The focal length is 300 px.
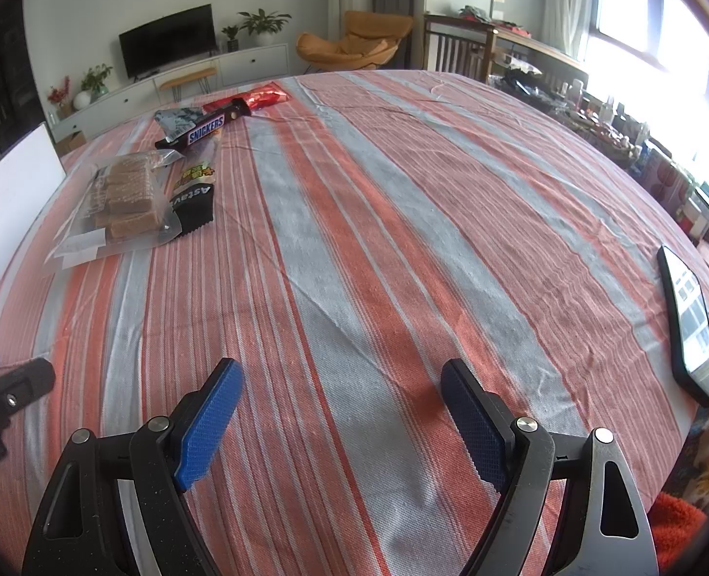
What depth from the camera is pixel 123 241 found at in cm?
15.6

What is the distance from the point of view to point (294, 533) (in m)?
0.077

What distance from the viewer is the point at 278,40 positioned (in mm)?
1862

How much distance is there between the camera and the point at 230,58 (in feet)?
5.853

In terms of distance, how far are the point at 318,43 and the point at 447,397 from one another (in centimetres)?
220.7

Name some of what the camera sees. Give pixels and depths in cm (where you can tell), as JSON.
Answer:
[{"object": "red wrapper", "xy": [265, 98], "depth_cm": 30.7}, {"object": "bench", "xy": [189, 78], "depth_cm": 165.5}, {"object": "chocolate bar", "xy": [203, 131], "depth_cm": 23.5}, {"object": "phone", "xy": [689, 320]}, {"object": "grey packet", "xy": [178, 119], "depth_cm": 23.0}, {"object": "black packet", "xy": [194, 208], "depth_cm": 16.7}]

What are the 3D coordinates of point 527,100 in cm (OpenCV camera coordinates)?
(44.9, -47.1, 55.6)

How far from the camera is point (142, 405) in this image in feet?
0.332

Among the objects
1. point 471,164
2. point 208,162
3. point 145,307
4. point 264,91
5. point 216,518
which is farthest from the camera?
point 264,91

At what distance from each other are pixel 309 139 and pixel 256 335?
8.06 inches

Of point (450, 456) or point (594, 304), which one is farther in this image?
point (594, 304)

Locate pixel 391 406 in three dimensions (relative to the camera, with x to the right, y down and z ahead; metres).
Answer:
(0.015, 0.046, 0.110)

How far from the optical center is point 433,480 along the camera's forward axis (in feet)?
0.300

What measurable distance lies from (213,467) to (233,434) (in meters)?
0.017

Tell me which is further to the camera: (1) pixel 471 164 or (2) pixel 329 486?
(1) pixel 471 164

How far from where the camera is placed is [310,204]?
0.615ft

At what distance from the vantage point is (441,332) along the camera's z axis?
131 millimetres

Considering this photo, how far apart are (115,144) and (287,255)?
1.303 feet
